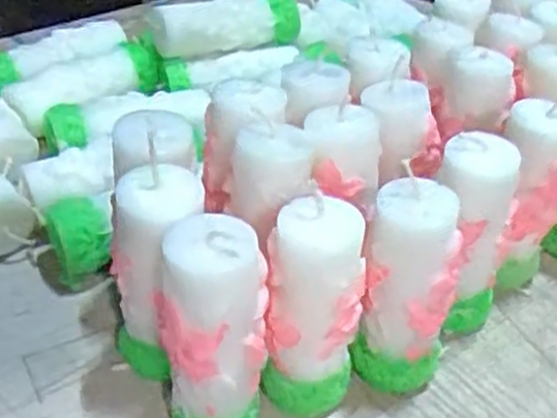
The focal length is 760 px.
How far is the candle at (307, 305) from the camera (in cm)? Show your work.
Opposite edges: (319, 195), (309, 417)
Physical size ≈ 9.9 cm
Apparent size = √((319 - 309)² + (417 - 195)²) = 222 px
Depth = focal length · physical size / apparent size = 760 · 9.9 / 222 = 33.9 cm
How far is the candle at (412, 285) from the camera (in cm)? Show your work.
Opposite edges: (424, 178), (392, 393)
Physical size ≈ 10.1 cm
Apparent size = √((424 - 392)² + (393 - 178)²) = 217 px
Depth = focal length · physical size / apparent size = 760 · 10.1 / 217 = 35.4 cm
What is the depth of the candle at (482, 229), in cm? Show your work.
Opposite edges: (487, 132), (444, 333)
Physical size ≈ 10.5 cm
Apparent size = √((487 - 444)² + (333 - 132)²) = 206 px
Depth = focal length · physical size / apparent size = 760 · 10.5 / 206 = 38.7 cm
